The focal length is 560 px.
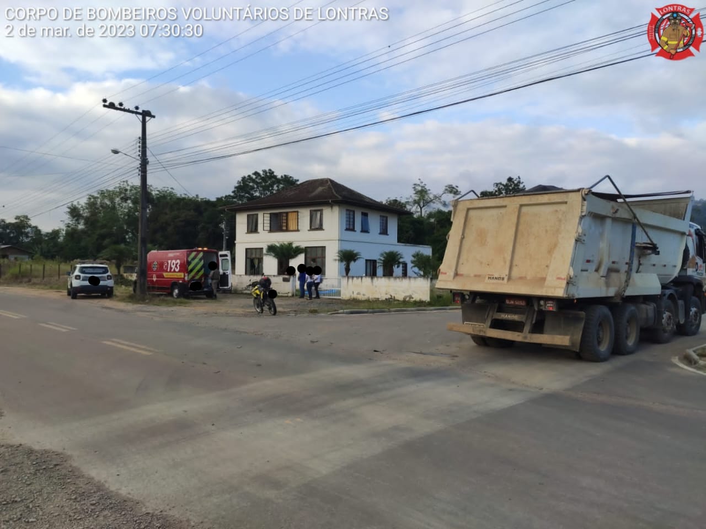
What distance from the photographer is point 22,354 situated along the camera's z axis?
35.6 feet

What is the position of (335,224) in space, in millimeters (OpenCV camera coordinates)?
(-1118, -2573, 36188)

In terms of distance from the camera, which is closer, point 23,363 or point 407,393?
point 407,393

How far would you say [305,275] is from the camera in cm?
3067

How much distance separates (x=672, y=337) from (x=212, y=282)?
848 inches

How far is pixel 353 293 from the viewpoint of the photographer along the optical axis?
95.8 ft

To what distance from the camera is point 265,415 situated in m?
6.67

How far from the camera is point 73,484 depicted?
4.65m

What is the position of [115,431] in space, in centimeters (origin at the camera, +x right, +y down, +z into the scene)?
(-257, 180, 606)

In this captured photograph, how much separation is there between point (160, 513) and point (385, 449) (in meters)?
2.20

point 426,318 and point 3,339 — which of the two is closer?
point 3,339

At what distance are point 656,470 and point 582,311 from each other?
223 inches

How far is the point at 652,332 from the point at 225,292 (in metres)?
26.9

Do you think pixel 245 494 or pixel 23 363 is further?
pixel 23 363

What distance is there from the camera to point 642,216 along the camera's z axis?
1163 cm

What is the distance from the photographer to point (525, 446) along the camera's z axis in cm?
559

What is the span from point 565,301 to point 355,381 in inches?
171

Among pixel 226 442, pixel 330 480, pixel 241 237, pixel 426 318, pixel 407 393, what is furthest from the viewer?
pixel 241 237

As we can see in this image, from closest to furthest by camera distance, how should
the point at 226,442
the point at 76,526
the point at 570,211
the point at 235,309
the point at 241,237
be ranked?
the point at 76,526, the point at 226,442, the point at 570,211, the point at 235,309, the point at 241,237

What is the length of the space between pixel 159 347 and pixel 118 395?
157 inches

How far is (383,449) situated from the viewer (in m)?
5.45

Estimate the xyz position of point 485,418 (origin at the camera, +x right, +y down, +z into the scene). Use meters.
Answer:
(1.54, 1.80, 6.57)

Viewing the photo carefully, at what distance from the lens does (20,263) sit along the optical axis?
176 feet
